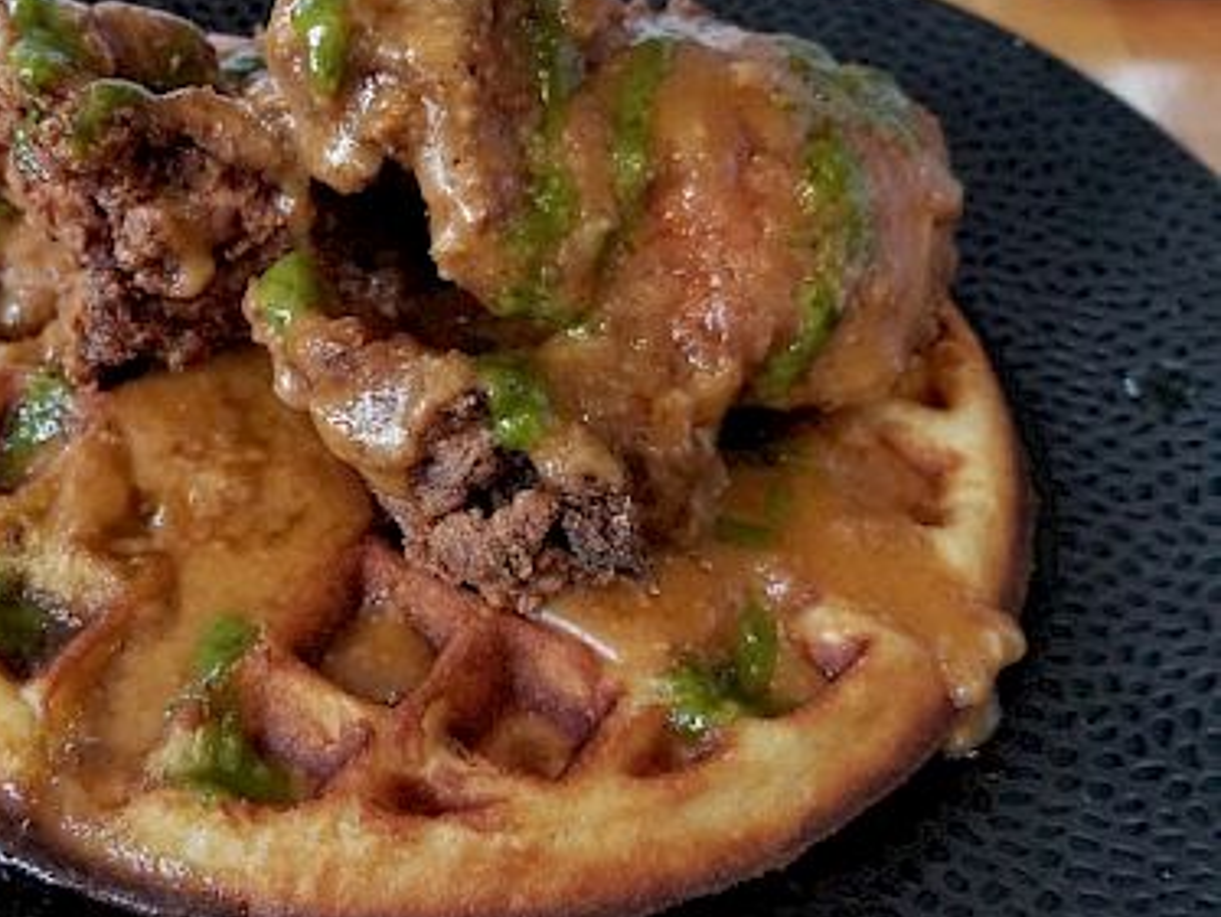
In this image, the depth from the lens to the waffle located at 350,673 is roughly 45.0 cm.
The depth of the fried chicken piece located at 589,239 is 43.7 cm.
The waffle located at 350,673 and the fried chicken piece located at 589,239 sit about 7.2 cm from each other.
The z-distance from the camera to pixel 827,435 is 47.3 cm.
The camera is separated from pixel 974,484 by 47.0 cm.
